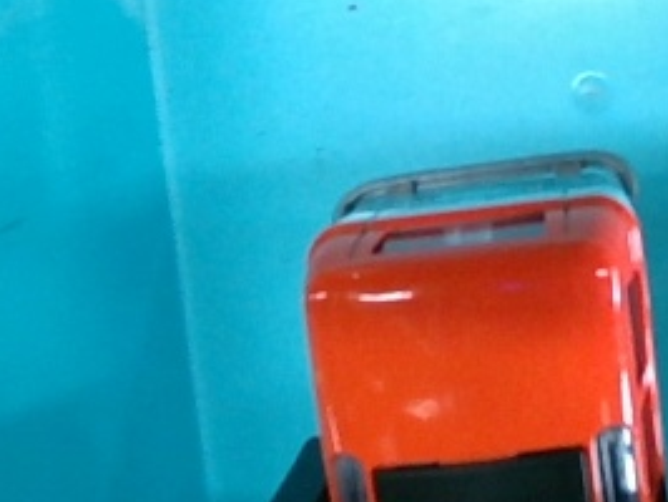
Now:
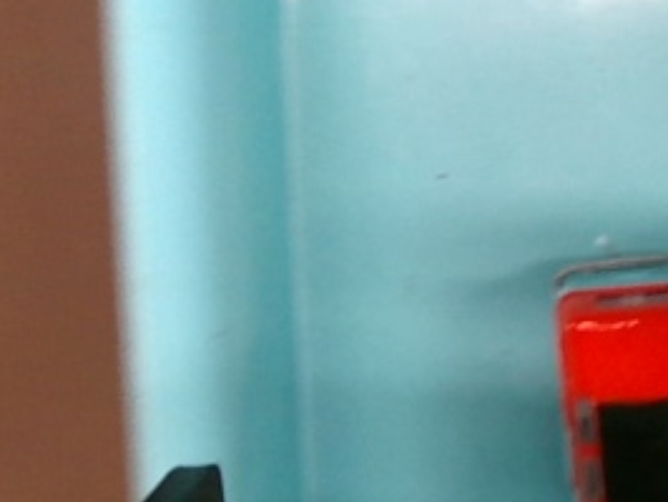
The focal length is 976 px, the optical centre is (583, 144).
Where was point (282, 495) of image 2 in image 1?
[157, 450]
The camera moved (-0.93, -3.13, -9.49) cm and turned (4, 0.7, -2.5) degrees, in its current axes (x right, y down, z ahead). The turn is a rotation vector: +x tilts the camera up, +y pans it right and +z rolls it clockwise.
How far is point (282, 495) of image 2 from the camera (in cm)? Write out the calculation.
Match in image 1: (157, 450)
Lens distortion: small
Corrected for the turn = (157, 450) rotated by (-4, -0.7, 2.5) degrees = (117, 509)
Shift in x = 117 - 282 = -165 px
Pixels from centre = 117 - 583 = -466 px
Depth = (focal length × move right - pixels from centre × move ahead) / shift = (976 × (-0.93) - (-466) × (-9.49)) / (-165) = (-907.68 - 4422.34) / (-165) = -5330.02 / (-165) = 32.3 cm
